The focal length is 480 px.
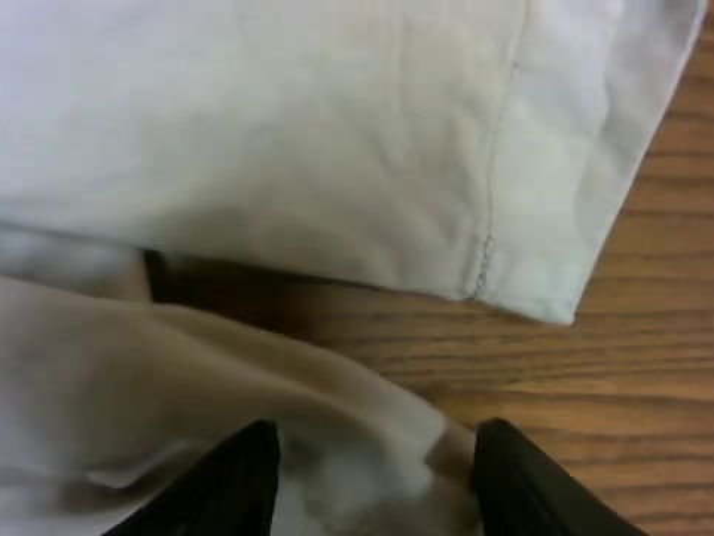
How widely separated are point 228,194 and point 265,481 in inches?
2.49

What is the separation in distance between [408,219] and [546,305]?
0.047 meters

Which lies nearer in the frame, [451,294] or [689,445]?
[451,294]

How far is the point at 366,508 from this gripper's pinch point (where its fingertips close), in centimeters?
2.8

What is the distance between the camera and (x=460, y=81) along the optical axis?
12.4 cm

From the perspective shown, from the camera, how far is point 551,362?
13.5 cm

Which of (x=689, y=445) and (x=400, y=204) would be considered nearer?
(x=400, y=204)

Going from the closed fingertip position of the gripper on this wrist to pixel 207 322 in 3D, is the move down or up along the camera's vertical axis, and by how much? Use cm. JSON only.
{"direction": "up", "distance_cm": 2.2}

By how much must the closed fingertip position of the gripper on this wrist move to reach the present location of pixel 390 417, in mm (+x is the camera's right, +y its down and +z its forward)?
(5, 1, 19)

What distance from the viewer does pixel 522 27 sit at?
126 mm

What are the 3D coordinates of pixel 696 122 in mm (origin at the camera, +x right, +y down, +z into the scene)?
(106, -45, 144)

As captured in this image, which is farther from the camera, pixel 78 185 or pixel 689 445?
pixel 689 445

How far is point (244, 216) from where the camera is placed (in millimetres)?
115

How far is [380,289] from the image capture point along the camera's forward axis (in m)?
0.124

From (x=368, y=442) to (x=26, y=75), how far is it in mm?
110

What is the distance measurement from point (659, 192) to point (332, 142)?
0.101m

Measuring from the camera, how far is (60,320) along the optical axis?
103 mm

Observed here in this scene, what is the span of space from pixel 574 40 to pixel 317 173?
0.081 m

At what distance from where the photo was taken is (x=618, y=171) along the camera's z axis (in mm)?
137

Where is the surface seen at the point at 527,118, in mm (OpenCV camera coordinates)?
(46, -41, 129)

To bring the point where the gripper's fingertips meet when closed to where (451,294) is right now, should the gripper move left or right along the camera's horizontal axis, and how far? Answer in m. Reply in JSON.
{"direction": "right", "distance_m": 0.022}

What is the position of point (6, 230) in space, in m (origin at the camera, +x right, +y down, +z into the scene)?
(-0.076, -0.008, 0.107)

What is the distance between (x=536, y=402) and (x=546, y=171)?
0.065 metres

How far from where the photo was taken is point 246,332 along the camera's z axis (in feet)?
0.371

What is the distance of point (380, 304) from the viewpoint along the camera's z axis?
0.406 ft
